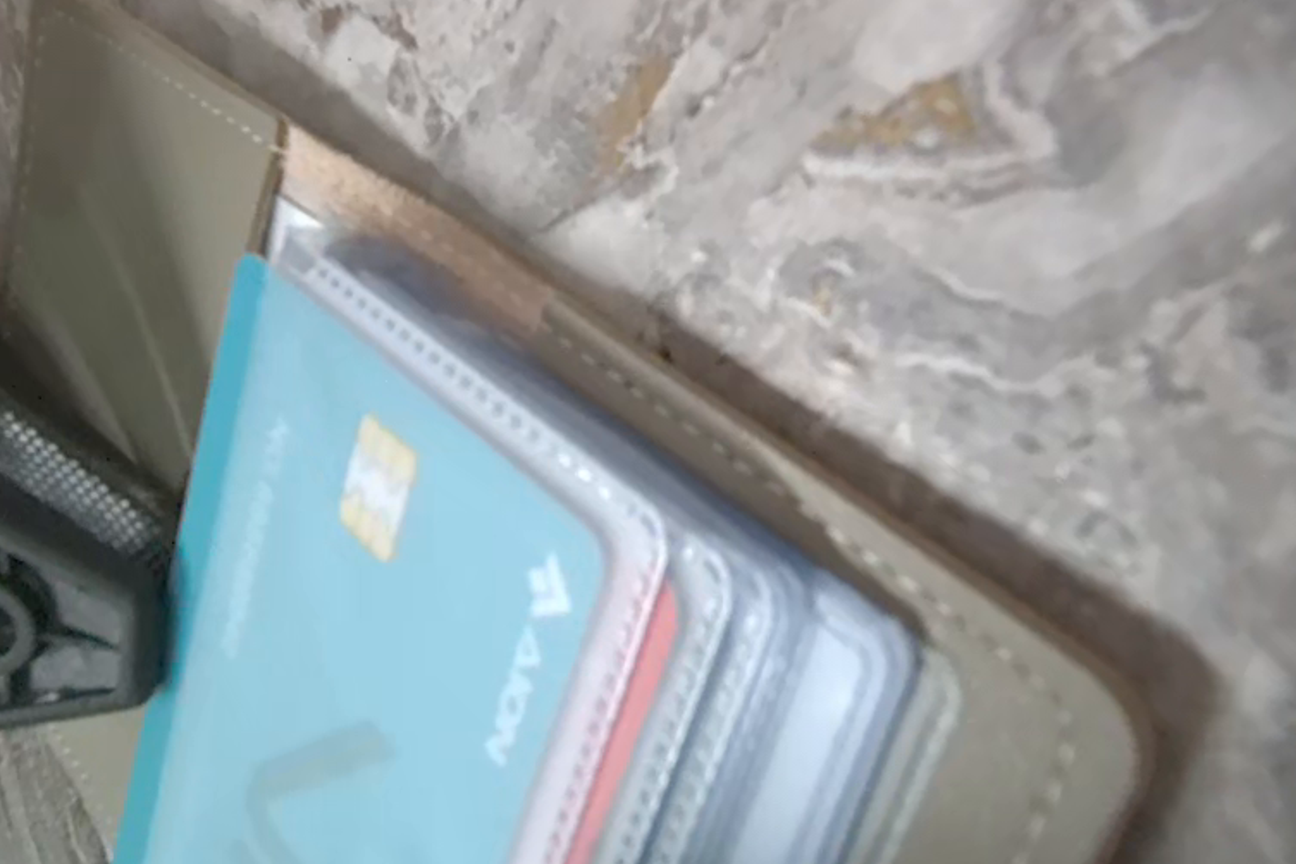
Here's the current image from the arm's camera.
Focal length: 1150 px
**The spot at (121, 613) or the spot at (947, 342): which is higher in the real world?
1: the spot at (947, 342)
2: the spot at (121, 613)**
2

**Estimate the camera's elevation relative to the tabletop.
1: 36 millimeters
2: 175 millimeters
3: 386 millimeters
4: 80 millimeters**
4

